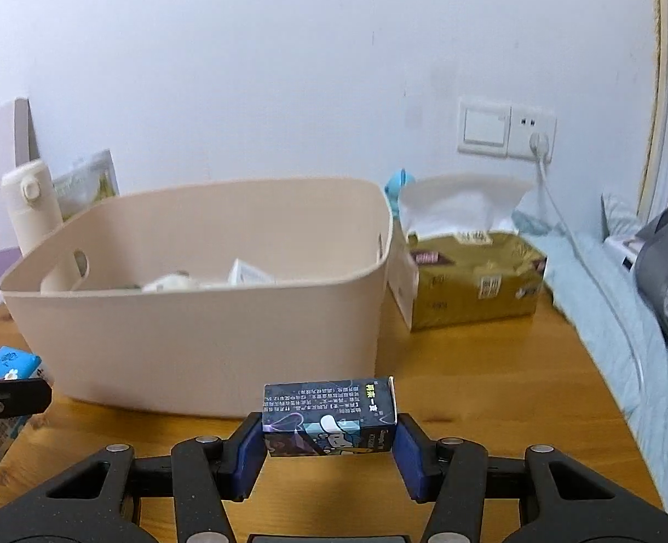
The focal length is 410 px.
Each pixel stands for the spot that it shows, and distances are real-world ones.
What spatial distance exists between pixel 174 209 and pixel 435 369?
293 millimetres

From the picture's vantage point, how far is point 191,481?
2.82 inches

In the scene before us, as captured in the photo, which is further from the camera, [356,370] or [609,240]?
[609,240]

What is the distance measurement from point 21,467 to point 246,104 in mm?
577

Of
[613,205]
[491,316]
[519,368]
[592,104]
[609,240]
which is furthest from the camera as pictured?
[613,205]

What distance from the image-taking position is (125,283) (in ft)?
1.358

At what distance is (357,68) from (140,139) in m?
0.383

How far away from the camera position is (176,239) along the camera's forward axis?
1.333 feet

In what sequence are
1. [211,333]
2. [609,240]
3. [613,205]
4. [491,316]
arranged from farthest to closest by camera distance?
[613,205] → [609,240] → [491,316] → [211,333]

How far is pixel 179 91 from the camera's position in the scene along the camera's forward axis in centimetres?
59.8

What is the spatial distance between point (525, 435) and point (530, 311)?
0.499 feet

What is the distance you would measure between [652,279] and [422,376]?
1.105 ft

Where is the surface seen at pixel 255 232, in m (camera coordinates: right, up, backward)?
(-0.077, 0.039, -0.400)

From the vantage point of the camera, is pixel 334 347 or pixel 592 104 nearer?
pixel 334 347

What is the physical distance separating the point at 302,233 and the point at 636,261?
417 millimetres

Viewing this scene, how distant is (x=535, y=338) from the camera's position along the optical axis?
33.8 centimetres

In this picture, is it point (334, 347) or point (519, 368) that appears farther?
point (519, 368)

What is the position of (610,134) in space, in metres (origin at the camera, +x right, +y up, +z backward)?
(0.489, 0.264, -0.582)

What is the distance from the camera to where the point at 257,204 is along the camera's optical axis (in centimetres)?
38.8

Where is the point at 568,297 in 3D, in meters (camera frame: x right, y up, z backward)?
(0.244, -0.020, -0.378)

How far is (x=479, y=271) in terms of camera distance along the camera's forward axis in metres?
0.332

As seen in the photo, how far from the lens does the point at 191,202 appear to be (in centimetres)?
38.9

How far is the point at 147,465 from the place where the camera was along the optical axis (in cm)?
8.3
